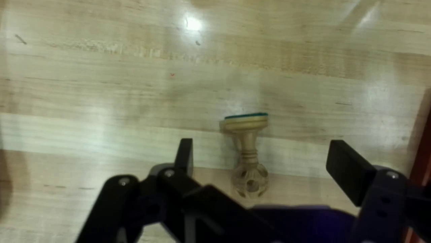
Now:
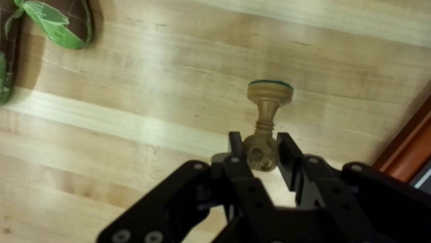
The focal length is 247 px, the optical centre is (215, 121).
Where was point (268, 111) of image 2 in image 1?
moved
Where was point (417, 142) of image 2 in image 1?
out of view
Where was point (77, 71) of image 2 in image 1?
out of view
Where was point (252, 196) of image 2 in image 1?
on the gripper
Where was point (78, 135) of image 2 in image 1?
out of view
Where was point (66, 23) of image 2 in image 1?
out of view
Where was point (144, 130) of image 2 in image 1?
out of view
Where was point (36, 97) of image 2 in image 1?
out of view
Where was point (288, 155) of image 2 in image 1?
on the gripper
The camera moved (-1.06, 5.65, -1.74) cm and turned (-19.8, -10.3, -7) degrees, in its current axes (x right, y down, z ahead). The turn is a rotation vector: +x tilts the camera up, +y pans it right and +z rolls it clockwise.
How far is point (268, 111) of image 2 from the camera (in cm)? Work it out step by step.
In image 1: it moved, so can't triangulate
Depth by eye ≈ 16.3 cm
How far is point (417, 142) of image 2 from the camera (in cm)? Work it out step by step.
In image 1: out of view, so can't triangulate
Depth by eye ≈ 18.8 cm
